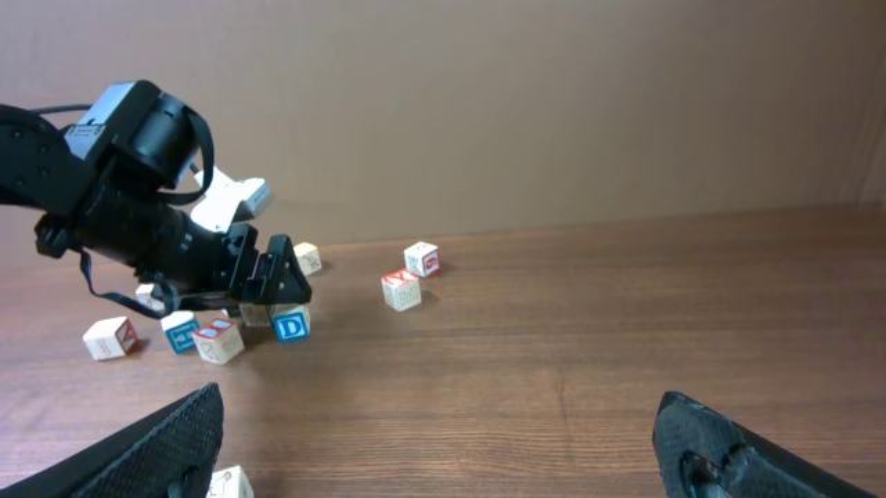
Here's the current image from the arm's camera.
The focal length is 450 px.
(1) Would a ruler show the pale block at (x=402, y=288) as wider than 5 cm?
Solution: nope
